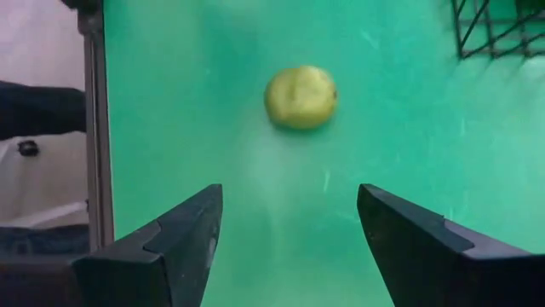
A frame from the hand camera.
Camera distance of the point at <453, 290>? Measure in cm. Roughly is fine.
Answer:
6 cm.
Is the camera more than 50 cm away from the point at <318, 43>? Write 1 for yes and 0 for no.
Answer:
0
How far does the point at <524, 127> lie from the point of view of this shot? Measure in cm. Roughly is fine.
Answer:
21 cm.
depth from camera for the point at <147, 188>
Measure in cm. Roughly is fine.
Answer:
23 cm.
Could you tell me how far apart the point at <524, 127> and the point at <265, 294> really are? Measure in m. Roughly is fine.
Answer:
0.24 m.
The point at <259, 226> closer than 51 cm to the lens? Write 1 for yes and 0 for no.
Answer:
1
